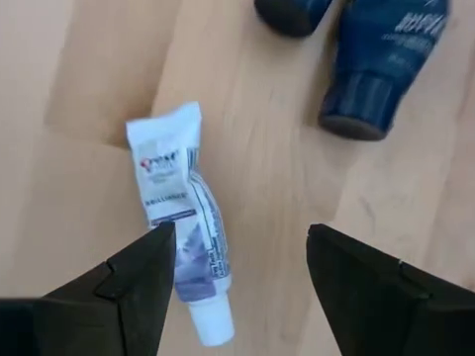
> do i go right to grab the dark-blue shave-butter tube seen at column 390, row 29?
yes
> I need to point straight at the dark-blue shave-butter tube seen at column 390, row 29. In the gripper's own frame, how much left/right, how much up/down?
Move the gripper 6 cm right and 7 cm up.
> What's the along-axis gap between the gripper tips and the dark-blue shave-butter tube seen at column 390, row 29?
Something like 4 cm.
